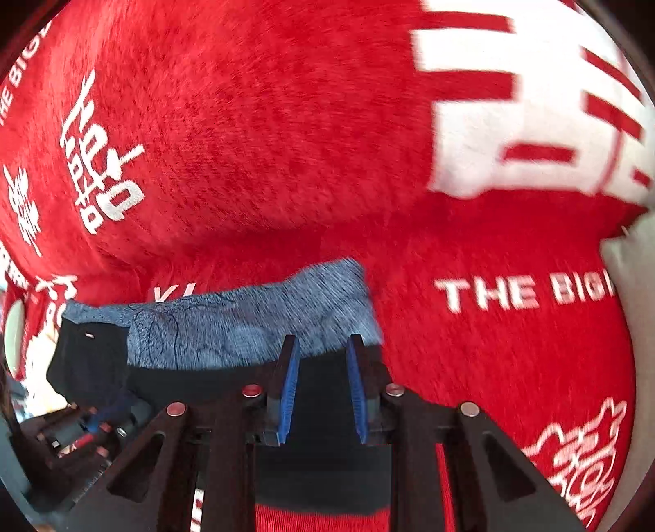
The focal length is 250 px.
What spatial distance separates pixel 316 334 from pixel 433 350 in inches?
3.56

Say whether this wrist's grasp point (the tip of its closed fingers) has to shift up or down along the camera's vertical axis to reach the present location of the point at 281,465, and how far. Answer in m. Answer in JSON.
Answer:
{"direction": "down", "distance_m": 0.074}

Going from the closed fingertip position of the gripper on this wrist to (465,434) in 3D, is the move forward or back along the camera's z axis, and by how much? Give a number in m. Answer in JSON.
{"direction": "back", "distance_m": 0.074}

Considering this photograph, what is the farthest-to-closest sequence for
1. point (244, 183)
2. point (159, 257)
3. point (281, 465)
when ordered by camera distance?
point (159, 257) > point (244, 183) > point (281, 465)

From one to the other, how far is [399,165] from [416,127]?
0.084 ft

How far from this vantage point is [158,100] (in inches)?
3.83

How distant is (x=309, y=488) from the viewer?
0.107 m

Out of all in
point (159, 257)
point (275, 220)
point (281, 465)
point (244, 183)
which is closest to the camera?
point (281, 465)

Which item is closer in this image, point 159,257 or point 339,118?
point 339,118

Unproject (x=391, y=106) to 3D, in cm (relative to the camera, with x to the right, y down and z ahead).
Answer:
(3.4, -8.6, 10.0)

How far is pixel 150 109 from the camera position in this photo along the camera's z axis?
4.00 inches

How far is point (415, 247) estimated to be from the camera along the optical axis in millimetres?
199

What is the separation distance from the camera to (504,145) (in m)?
0.103

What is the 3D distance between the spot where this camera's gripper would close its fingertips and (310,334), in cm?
2.4

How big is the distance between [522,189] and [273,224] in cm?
19.3

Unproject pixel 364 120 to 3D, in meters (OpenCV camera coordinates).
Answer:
(0.022, -0.081, 0.109)

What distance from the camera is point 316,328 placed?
0.500 feet

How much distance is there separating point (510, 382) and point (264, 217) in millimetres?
228

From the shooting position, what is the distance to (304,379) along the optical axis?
14.3cm

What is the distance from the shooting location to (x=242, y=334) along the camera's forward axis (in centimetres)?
16.5

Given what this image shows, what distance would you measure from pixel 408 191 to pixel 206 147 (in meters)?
0.127

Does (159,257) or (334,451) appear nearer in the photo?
(334,451)

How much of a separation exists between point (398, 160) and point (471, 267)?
117 mm

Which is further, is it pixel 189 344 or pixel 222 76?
pixel 189 344

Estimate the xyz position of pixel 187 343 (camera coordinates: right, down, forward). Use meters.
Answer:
(-0.105, 0.050, 0.172)

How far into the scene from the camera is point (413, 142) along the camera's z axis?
4.47 inches

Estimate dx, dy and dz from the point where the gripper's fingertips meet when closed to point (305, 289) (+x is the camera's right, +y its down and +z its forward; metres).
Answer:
(-0.012, -0.030, 0.033)
